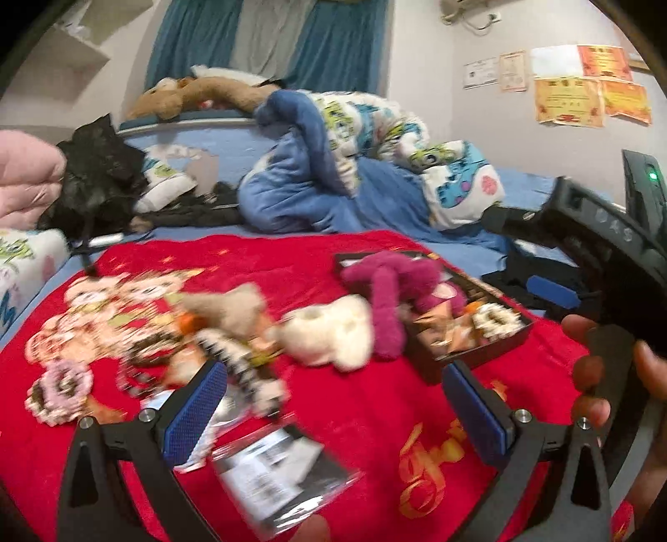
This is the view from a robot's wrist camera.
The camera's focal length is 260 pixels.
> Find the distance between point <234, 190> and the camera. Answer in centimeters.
It's roughly 106.5cm from the lens.
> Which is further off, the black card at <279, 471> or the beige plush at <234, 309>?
That would be the beige plush.
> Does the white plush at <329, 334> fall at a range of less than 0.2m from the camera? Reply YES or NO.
NO
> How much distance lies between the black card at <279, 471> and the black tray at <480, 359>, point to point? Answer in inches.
About 9.5in, straight-line.
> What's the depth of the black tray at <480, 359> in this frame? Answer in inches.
Roughly 9.9in.
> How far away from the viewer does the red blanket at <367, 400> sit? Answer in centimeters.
Its depth is about 21.4cm.
